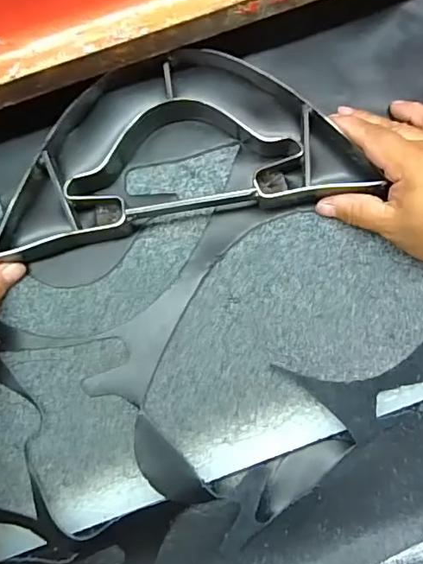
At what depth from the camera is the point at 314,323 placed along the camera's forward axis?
1.188 feet

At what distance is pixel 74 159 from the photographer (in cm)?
37.9

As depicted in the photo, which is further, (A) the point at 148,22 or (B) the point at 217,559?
(B) the point at 217,559

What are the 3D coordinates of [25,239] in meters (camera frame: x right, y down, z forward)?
(-0.132, -0.029, 0.375)

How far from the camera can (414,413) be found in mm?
379

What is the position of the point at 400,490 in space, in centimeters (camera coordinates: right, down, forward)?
(15.1, 16.6, 36.8)

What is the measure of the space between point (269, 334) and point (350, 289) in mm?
70

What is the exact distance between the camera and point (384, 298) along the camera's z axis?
360mm

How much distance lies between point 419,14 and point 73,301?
352 mm

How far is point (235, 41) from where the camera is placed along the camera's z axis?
14.50 inches

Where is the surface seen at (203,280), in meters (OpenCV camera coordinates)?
(-0.005, 0.000, 0.373)

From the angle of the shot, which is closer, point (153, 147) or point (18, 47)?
point (18, 47)

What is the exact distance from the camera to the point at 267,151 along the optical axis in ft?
1.25

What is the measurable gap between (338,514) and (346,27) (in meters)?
0.39

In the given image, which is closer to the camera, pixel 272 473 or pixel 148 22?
pixel 148 22

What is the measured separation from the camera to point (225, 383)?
360mm

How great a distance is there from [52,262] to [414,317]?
0.28 metres

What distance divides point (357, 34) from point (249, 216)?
171mm

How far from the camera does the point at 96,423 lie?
1.192ft

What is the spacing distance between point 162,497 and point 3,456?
118 millimetres

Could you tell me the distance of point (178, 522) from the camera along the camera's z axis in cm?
37.9
